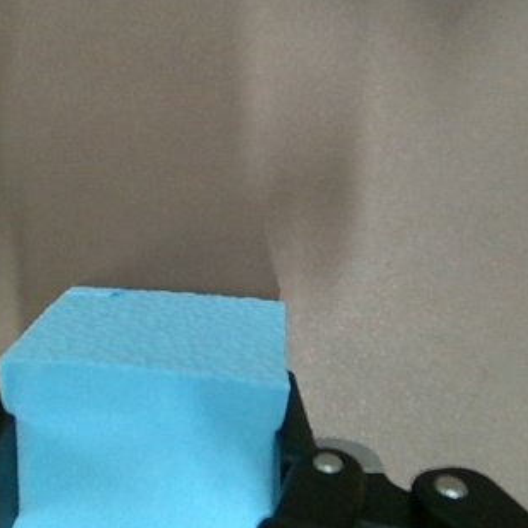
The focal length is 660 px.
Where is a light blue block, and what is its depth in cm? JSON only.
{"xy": [144, 397], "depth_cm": 13.0}
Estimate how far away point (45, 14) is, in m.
0.177
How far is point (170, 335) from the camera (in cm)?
14.9
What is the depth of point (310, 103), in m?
0.176
